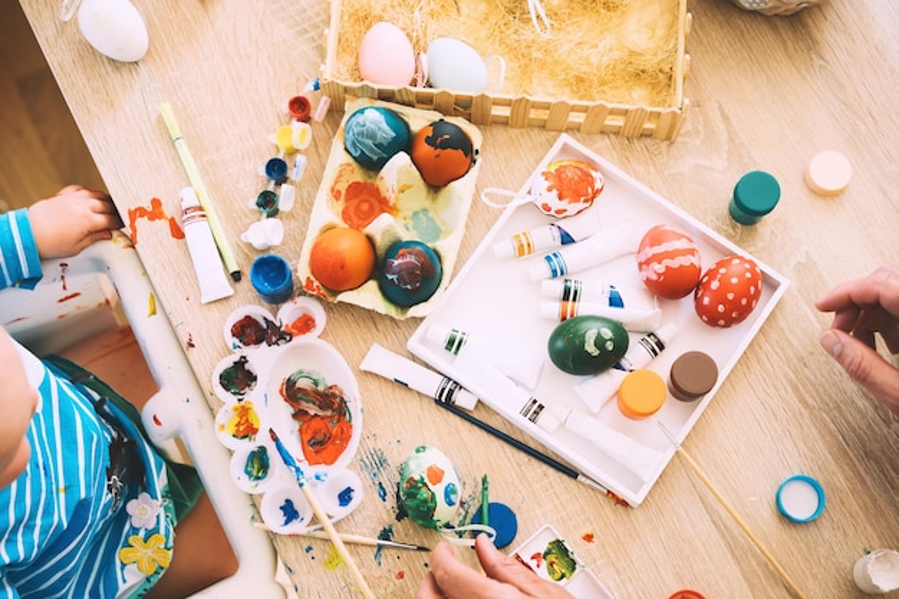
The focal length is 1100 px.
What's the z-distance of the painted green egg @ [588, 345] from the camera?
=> 78.6 centimetres
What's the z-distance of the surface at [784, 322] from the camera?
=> 82.9 centimetres
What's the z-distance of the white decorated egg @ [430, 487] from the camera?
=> 77.5 centimetres
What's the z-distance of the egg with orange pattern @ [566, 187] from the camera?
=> 82.3 centimetres
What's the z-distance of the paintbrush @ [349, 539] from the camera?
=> 79.0 centimetres
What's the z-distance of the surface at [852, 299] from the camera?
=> 79.6 centimetres
